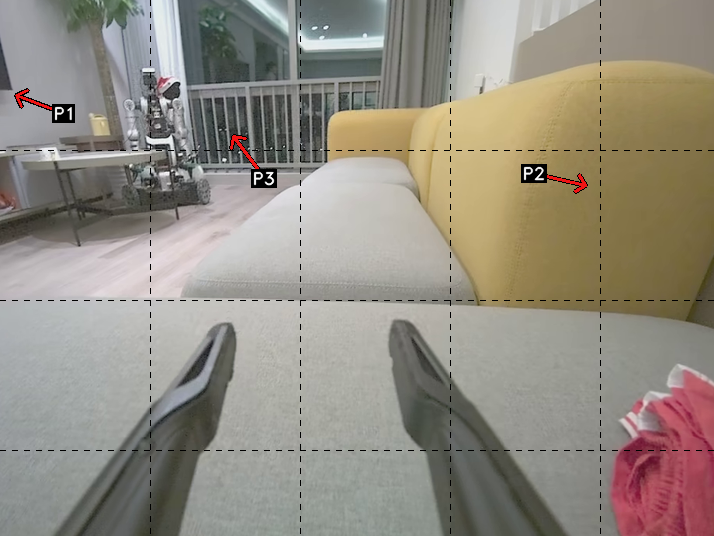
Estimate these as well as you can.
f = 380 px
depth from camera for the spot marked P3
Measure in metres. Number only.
4.14

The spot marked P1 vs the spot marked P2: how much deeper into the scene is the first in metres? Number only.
1.83

